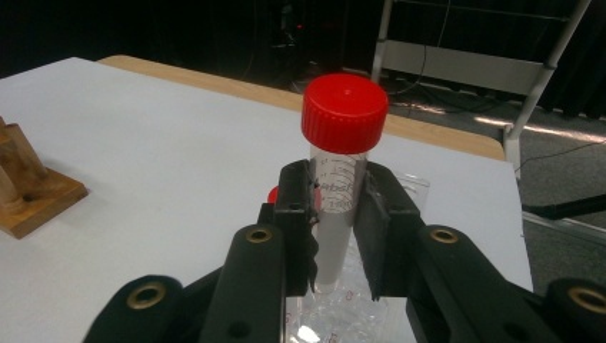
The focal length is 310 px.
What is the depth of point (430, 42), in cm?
182.0
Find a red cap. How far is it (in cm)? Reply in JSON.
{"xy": [346, 103], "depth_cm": 6.2}
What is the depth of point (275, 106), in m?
0.523
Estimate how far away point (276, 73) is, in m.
1.891
